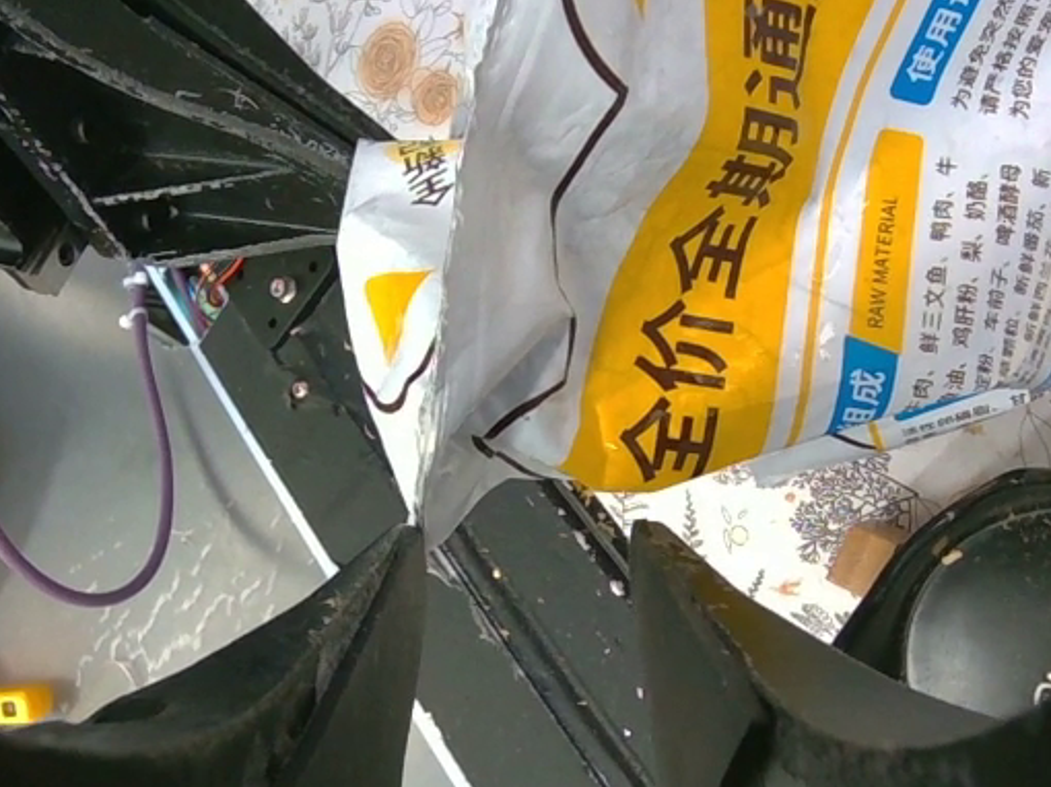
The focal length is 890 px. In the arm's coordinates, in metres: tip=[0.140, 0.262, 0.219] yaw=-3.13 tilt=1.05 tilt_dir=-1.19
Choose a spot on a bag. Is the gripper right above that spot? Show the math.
Bag: at (775, 192)
Where the gripper would land: (843, 509)
Error right in the image ≈ 0.038 m, ignoring height (the point only appears left of the landing spot because of the viewpoint)
Error up in the image ≈ 0.059 m
Image right, in the arm's axes = (cos(yaw), sin(yaw)) = (cos(-3.13), sin(-3.13)) = (-1.000, -0.012)
Image up, in the arm's axes = (-sin(yaw), cos(yaw)) = (0.012, -1.000)
Move = error right · image right + error up · image up = 0.038 · (-1.000, -0.012) + 0.059 · (0.012, -1.000) = (-0.037, -0.059) m
Goal = tip + move = (0.140, 0.262) + (-0.037, -0.059) = (0.103, 0.203) m
Length of the move = √((-0.037)² + (-0.059)²) = 0.070 m
Lined up (within 0.02 m)? 0.070 ≥ 0.02, so no
